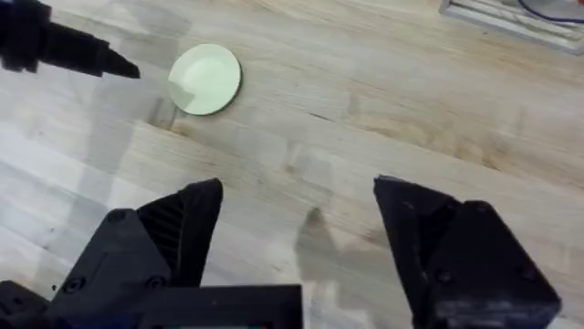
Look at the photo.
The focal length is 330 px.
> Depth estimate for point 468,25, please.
0.454 m
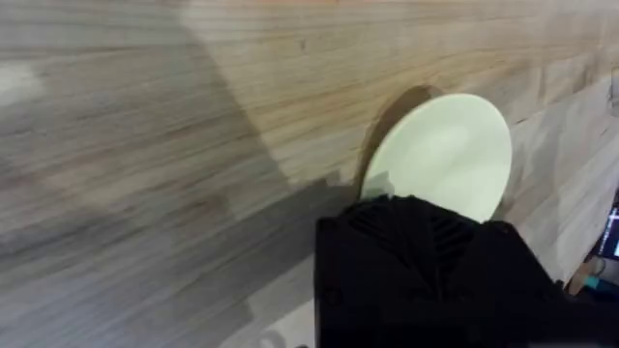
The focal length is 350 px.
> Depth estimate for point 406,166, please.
0.204 m
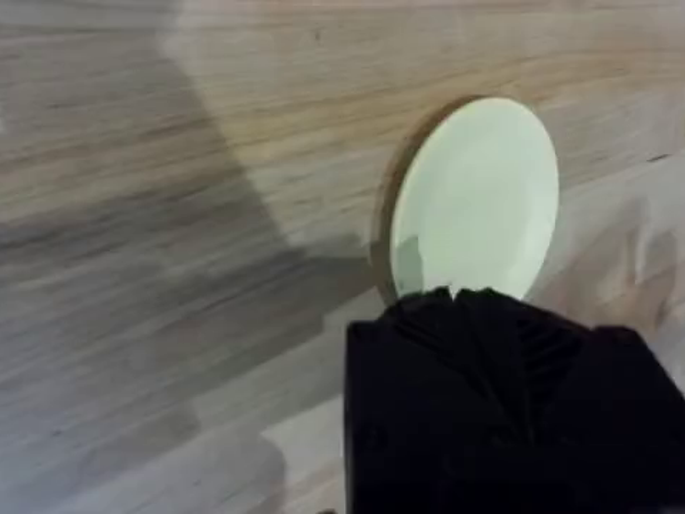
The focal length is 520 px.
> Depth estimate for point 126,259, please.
0.159 m
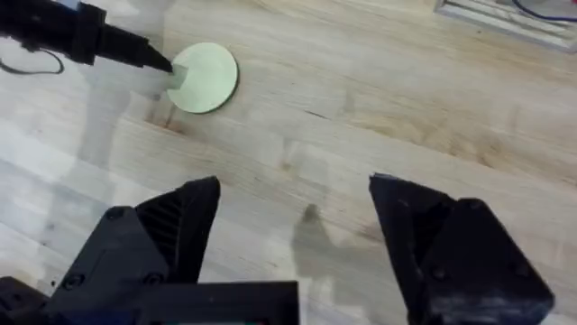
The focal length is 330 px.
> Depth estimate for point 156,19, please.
0.549 m
